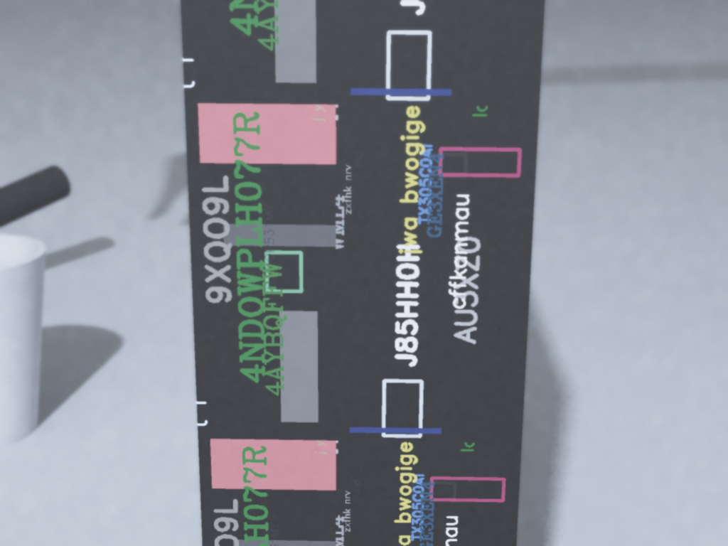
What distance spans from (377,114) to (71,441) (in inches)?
13.99

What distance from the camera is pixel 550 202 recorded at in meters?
0.927

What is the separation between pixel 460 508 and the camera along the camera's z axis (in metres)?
0.192

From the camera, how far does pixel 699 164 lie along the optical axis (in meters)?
1.087

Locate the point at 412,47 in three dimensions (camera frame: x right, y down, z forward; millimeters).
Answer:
(7, -34, 170)

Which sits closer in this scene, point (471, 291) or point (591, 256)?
point (471, 291)

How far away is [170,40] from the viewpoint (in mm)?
2279

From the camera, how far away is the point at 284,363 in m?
0.185

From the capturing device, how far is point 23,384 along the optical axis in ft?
1.577

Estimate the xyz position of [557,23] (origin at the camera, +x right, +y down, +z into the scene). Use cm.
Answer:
(48.2, -62.2, 278.3)

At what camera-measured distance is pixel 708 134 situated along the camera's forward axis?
49.20 inches

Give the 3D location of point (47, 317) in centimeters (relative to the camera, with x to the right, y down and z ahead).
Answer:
(-18.3, 2.6, 64.4)

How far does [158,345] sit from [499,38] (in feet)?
1.503

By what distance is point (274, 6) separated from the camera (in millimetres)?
168

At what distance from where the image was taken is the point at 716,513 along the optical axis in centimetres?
43.1

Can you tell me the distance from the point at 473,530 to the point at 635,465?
0.295m

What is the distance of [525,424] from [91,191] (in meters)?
0.561

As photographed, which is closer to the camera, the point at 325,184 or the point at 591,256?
the point at 325,184

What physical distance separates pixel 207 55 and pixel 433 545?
92mm

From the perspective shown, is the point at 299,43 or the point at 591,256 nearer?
the point at 299,43

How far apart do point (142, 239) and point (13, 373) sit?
341 millimetres
